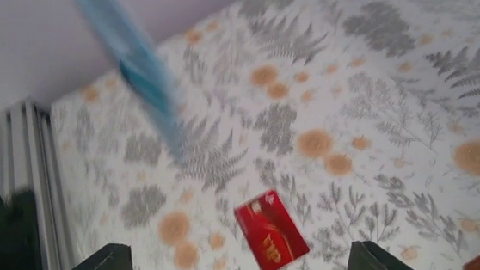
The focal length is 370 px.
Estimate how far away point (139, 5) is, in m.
0.651
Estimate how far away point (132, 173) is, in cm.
50.3
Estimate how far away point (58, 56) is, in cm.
64.7
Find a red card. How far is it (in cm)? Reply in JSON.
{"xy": [276, 242], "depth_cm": 38.9}
